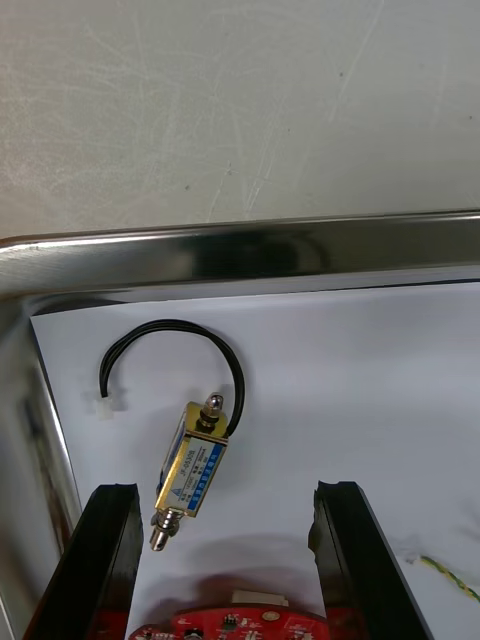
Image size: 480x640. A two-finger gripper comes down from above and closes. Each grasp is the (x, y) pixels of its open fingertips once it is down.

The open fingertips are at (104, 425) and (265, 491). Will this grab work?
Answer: Yes

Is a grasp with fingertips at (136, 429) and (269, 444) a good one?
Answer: Yes

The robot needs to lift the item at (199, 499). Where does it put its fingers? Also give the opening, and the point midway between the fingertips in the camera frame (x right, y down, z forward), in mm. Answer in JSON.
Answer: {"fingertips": [[147, 405], [267, 437]], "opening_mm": 39, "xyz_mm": [-7, 35, 123]}

